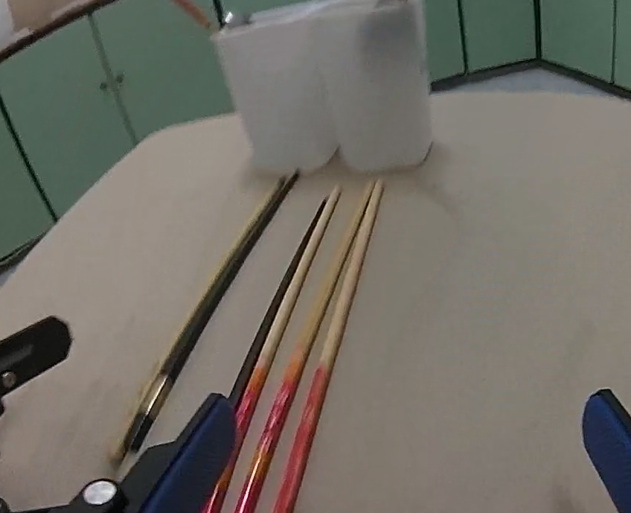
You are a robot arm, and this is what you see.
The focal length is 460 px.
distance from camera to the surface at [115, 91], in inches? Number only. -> 57.0
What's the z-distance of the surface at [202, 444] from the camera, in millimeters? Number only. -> 93
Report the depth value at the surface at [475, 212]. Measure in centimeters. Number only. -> 25.9
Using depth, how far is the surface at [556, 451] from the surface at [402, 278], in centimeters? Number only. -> 11.9
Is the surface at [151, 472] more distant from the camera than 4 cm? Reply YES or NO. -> YES
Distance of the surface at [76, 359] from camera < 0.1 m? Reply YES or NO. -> NO
